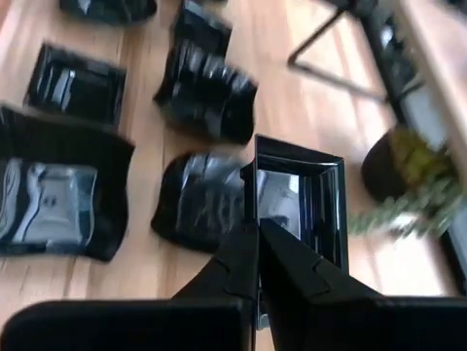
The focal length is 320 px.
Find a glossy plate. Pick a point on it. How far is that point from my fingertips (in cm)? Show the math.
Where the fingertips would meet: at (260, 229), depth: about 10.9 cm
Glossy plate: at (37, 203), depth: about 19.5 cm
Ahead = object depth - fingertip depth = 19.5 - 10.9 = 8.6 cm
Right of the fingertips: about -13.0 cm
Down from the fingertips: about -0.1 cm
Distance = sqrt(ahead^2 + right^2 + down^2) = sqrt(8.6^2 + (-13.0)^2 + (-0.1)^2) = 15.6 cm
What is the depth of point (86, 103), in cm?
23.9
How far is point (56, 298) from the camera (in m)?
0.190
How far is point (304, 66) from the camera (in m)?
0.425
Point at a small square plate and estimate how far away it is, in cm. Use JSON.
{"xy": [76, 86], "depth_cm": 24.1}
